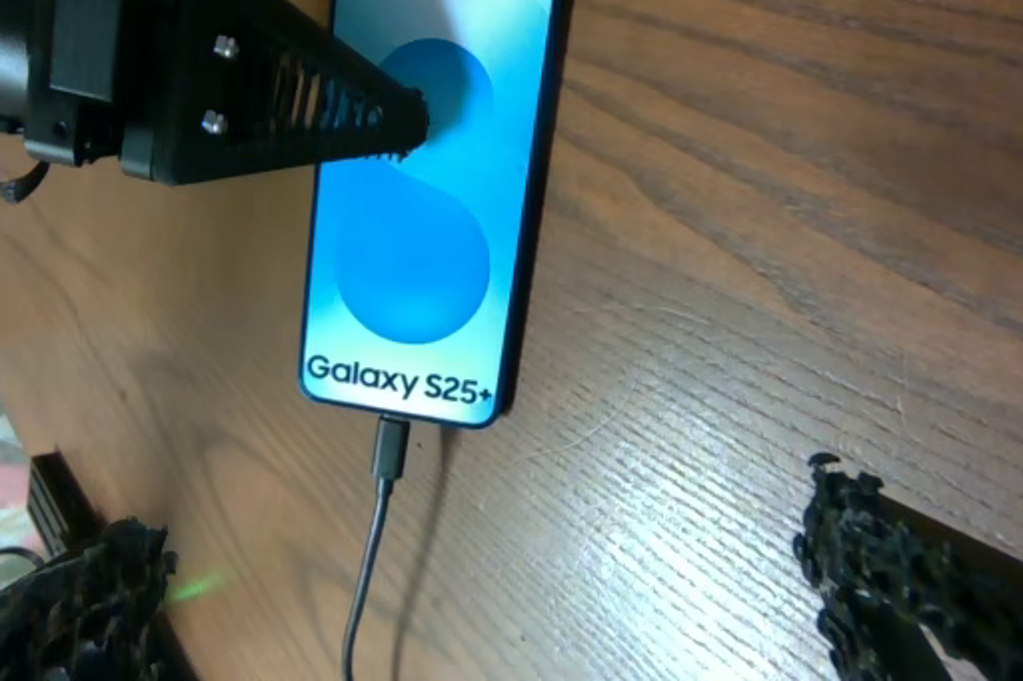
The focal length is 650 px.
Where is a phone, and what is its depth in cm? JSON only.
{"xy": [424, 218], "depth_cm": 22.7}
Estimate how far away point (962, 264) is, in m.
0.145
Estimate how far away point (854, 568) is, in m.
0.081
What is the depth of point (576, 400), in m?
0.214
